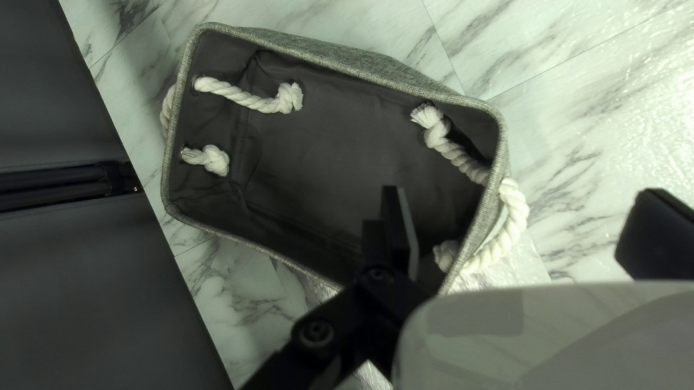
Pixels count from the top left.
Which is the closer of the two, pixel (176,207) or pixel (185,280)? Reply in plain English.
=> It's pixel (176,207).
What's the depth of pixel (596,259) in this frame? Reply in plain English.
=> About 38.2 cm.
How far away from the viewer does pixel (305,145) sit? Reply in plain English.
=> 47.5 cm or so.
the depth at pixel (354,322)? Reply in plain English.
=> Around 10.0 cm.
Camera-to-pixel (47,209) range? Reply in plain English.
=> 50.5 cm.
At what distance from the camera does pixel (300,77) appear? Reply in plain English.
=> Somewhere near 44.6 cm.
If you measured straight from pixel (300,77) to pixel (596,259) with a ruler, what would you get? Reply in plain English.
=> My estimate is 36.0 cm.
